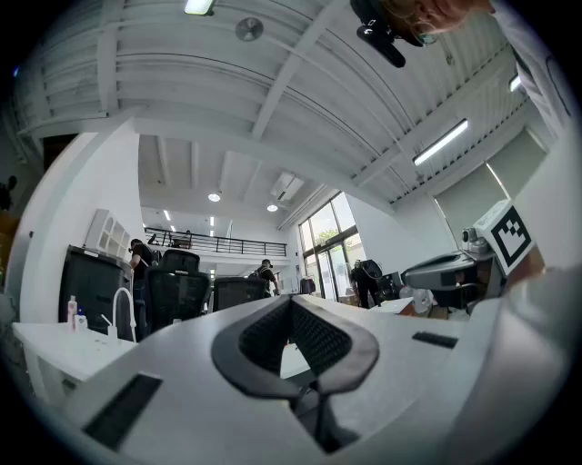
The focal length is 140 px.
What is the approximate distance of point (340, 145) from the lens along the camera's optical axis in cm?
178.7

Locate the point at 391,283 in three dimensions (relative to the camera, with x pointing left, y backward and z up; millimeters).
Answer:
(-2180, -2465, -1164)

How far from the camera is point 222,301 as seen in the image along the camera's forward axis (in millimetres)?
1029

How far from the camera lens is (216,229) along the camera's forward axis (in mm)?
6389

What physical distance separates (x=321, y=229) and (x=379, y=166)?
4.423 meters

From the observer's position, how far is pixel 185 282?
2.809ft

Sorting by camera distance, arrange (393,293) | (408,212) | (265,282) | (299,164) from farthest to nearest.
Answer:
(408,212)
(393,293)
(299,164)
(265,282)

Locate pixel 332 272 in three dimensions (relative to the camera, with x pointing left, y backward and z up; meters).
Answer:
(-1.675, -5.256, -1.725)

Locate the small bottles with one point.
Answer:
(72, 311)

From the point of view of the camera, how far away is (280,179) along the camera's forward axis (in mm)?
5553

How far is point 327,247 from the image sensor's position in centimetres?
567.6

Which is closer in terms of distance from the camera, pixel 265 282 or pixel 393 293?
pixel 265 282

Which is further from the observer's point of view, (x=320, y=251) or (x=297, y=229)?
(x=297, y=229)

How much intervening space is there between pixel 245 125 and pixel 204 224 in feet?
19.867

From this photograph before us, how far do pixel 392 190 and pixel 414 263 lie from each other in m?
1.992

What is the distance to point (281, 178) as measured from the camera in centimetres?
551.7

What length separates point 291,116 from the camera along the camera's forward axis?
1353 millimetres

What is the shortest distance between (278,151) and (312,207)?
5129 mm
